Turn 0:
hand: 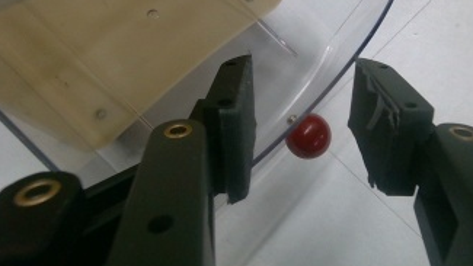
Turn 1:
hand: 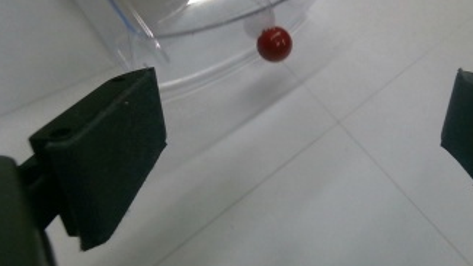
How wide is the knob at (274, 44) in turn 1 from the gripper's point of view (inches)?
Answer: 0.7in
